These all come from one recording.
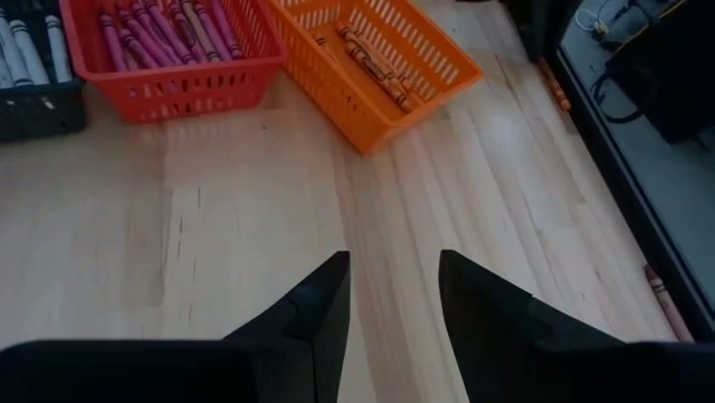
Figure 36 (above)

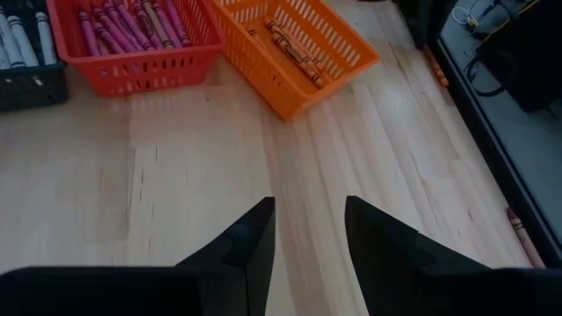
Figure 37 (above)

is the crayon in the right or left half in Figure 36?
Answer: Left
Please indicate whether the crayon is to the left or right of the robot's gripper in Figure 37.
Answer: Left
